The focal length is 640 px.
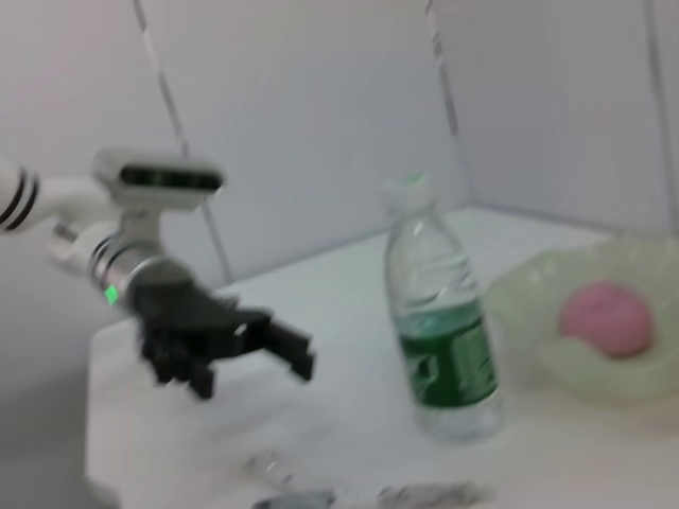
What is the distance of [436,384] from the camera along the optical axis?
41.0cm

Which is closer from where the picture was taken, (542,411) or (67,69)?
(542,411)

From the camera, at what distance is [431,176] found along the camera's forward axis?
102.8 centimetres

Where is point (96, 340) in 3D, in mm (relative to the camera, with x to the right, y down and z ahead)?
(-322, 109, 831)

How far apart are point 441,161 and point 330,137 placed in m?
0.192

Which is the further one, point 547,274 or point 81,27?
point 81,27

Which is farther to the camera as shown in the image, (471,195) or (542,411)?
(471,195)

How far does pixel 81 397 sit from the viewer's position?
90.1cm

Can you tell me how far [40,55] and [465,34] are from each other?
55.6cm

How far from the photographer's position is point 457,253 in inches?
15.79

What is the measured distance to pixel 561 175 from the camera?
0.814 metres

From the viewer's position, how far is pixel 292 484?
0.430 m

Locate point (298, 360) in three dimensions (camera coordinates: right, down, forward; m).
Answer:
(-0.034, 0.074, 0.460)

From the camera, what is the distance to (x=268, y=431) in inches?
19.89

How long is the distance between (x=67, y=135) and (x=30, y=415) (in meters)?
0.382

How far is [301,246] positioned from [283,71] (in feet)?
0.840

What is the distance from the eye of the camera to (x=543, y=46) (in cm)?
76.4
